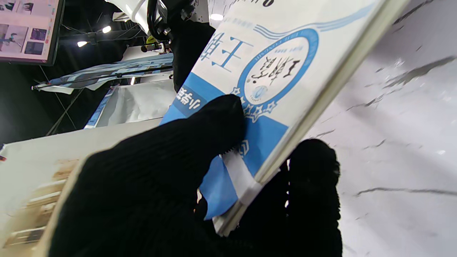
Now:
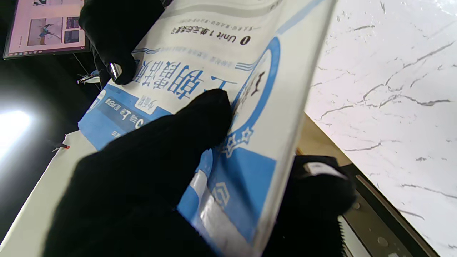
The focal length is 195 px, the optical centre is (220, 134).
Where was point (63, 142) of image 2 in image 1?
[0, 153]
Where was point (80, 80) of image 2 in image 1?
[35, 87]
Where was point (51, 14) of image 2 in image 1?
[15, 22]
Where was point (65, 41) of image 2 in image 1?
[26, 52]
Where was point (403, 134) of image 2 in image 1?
hidden
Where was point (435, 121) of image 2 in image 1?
hidden
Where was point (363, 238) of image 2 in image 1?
out of view
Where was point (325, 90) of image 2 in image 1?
hidden
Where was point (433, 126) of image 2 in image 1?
hidden
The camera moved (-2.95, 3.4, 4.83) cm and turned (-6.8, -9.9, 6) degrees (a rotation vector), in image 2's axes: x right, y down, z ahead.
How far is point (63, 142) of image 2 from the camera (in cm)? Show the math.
Same point in image 1: (0, 153)
Lens distortion: too large to triangulate
Depth ≈ 114.6 cm
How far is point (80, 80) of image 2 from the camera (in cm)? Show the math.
Same point in image 1: (35, 87)
Lens distortion: small
Corrected for the turn = (35, 87) rotated by (6.8, 9.9, -6) degrees = (82, 86)
Disparity in y = 86 - 80 = 6 px, too small to triangulate
Depth ≈ 158.6 cm
